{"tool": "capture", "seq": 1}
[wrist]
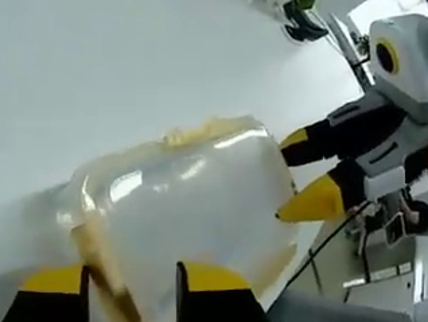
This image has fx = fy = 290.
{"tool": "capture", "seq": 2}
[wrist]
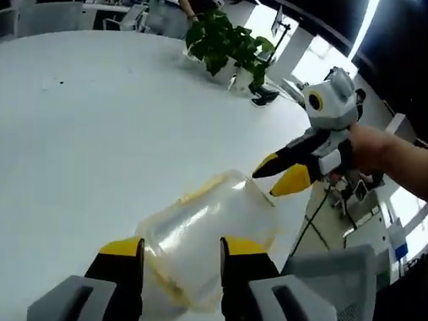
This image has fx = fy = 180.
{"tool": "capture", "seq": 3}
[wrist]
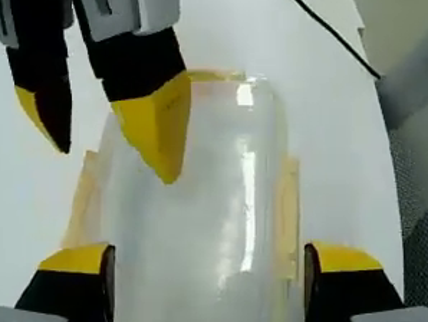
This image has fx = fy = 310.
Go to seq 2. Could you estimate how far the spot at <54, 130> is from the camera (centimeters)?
Looks like 20.7 cm.
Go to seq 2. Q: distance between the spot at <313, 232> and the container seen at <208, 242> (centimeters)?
208.2 cm
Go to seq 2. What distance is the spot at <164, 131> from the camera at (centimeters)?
Estimated at 34.5 cm.
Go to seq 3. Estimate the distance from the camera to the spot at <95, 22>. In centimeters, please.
Roughly 8.9 cm.
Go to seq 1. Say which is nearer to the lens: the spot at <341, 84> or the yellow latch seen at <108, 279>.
The yellow latch seen at <108, 279> is the nearer one.
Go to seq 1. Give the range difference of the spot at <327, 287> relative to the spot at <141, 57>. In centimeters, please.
It's 193.9 cm deeper.
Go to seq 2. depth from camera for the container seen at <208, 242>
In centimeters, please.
24.2 cm, roughly.
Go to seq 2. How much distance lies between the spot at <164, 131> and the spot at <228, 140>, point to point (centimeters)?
Around 16.7 cm, point to point.
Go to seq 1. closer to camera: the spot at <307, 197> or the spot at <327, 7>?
I'd say the spot at <307, 197>.
